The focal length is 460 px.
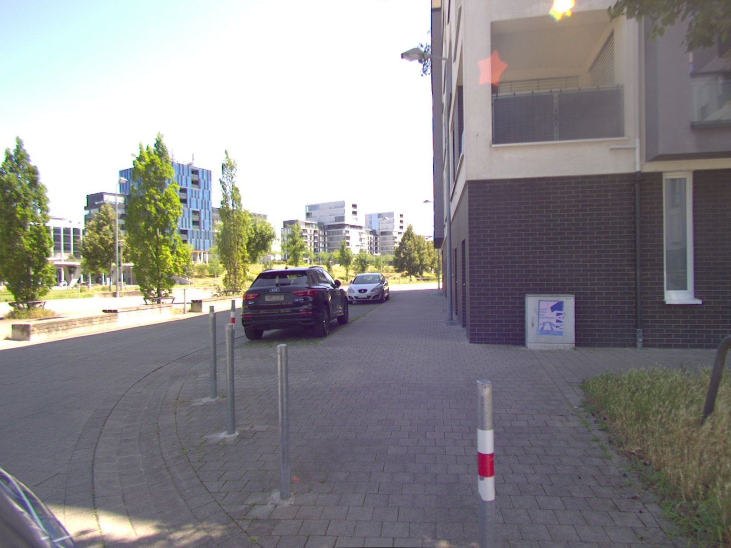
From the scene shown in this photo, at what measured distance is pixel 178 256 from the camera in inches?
749

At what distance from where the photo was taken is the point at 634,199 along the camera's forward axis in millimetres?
7768

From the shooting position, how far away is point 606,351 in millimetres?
7617

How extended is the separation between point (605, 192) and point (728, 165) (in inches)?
77.9

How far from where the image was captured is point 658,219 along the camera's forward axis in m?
7.68

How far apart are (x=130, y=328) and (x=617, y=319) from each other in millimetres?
13630

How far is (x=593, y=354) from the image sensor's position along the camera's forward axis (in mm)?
7349

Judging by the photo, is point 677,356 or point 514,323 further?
point 514,323

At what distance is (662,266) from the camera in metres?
7.65

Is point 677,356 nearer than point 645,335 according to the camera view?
Yes

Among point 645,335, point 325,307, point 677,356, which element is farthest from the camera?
point 325,307

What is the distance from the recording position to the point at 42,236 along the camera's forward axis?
1853cm

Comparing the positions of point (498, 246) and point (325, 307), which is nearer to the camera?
point (498, 246)

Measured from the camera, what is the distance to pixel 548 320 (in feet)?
25.4

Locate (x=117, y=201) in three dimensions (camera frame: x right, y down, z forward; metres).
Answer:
(-15.87, -4.53, 29.95)

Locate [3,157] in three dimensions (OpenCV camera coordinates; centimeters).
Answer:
(-1416, -445, 1855)

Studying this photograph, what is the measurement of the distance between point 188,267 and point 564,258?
52.0 ft

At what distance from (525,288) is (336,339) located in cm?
385

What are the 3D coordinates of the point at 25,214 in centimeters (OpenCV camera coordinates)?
(-1309, -222, 1821)

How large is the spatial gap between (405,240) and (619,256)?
56293 millimetres

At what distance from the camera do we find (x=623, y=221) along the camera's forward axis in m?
7.82

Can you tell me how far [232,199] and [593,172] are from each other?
839 inches

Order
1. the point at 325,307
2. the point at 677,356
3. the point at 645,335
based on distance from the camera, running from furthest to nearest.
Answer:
the point at 325,307 > the point at 645,335 > the point at 677,356
